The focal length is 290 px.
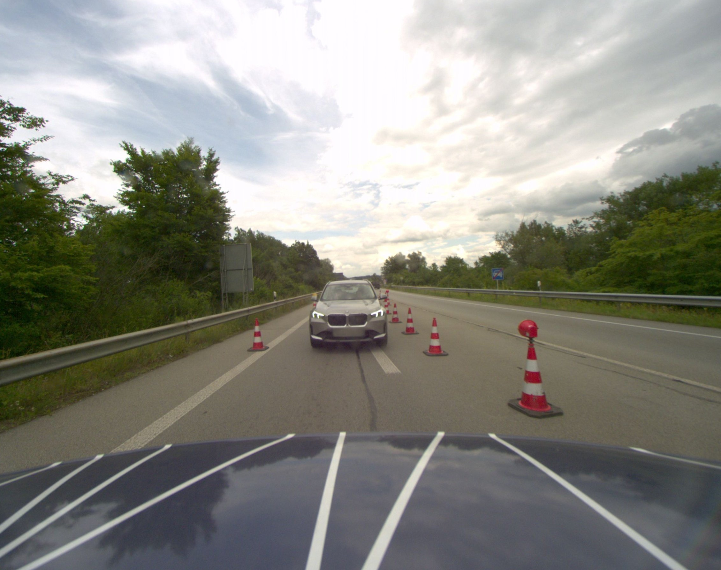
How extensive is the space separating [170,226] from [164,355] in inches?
322

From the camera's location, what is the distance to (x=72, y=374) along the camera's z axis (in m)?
4.05

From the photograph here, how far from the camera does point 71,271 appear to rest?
6133mm

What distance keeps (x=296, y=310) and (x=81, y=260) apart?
1258cm

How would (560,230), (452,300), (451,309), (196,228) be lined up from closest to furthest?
(196,228)
(451,309)
(452,300)
(560,230)

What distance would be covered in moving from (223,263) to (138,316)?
584 centimetres

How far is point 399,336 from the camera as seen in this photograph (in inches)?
351

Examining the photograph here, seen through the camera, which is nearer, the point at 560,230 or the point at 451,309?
the point at 451,309

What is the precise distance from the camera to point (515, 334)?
28.8 feet

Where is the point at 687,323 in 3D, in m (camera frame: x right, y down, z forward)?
(9.59, 1.13, 9.20)

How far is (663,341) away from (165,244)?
1673 cm

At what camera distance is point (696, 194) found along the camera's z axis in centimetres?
1688

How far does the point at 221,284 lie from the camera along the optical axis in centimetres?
1568

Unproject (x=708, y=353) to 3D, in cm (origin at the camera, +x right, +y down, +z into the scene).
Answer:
(693, 138, 627)

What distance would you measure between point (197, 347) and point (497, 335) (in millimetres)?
8561

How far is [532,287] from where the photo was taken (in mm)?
21881

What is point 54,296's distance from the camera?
5545 millimetres

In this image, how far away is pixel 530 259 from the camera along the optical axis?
143 feet

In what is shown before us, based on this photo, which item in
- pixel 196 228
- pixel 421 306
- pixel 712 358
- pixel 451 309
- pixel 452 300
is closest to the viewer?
pixel 712 358

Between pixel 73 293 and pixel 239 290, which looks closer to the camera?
pixel 73 293

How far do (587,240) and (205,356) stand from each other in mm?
68298

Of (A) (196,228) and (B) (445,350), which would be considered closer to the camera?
(B) (445,350)

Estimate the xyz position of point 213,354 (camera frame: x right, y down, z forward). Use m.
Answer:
(-3.74, 1.74, 7.07)
